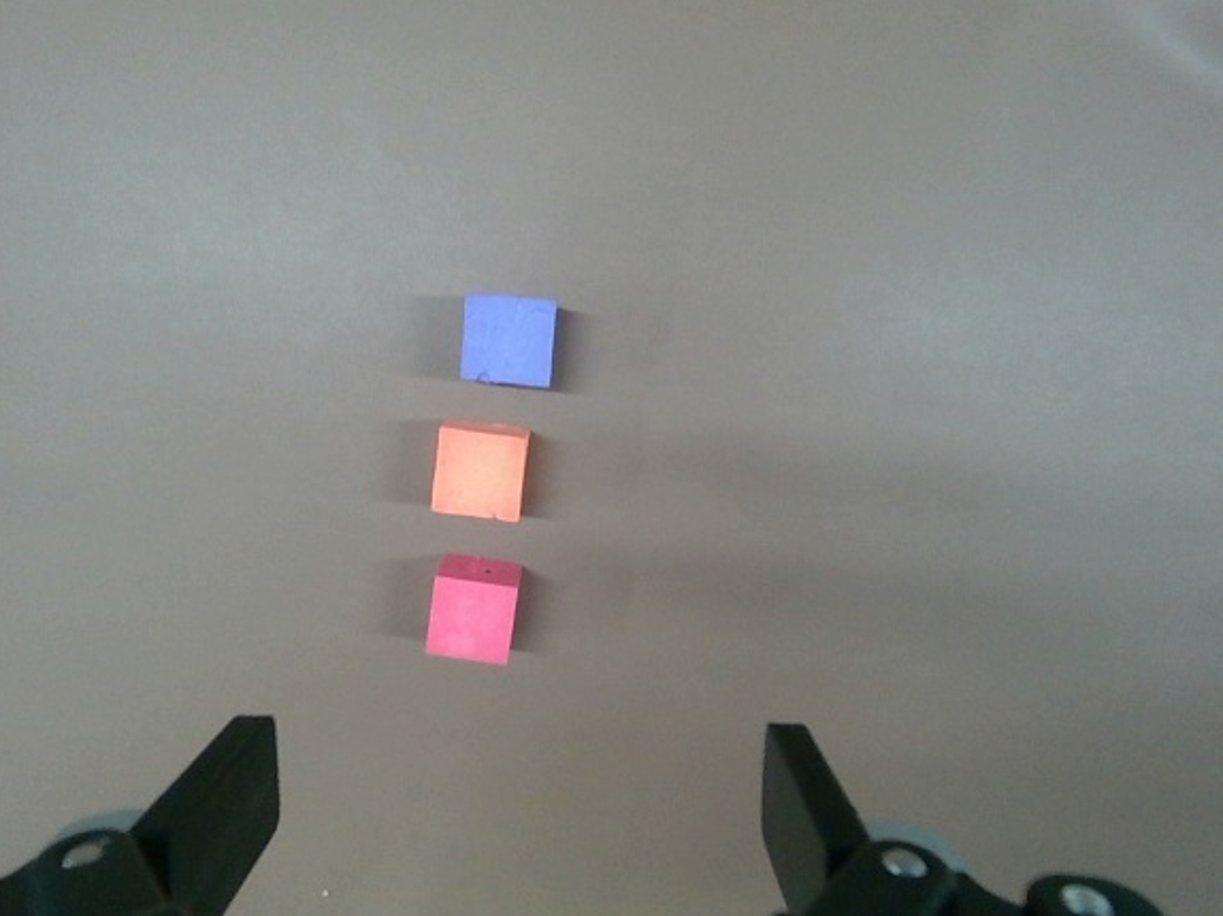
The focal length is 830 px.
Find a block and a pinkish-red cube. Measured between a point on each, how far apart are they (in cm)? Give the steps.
Block: pixel (508, 331), depth ≈ 56.1 cm
Pinkish-red cube: pixel (474, 599), depth ≈ 59.0 cm
Difference across the image ≈ 18.9 cm
Depth difference = 59.0 − 56.1 = 2.9 cm
Total distance = √(difference across the image² + depth difference²) = √(18.9² + 2.9²) = 19.1 cm
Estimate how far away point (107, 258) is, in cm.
60.5
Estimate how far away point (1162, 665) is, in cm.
67.1
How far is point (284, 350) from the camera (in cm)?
61.8
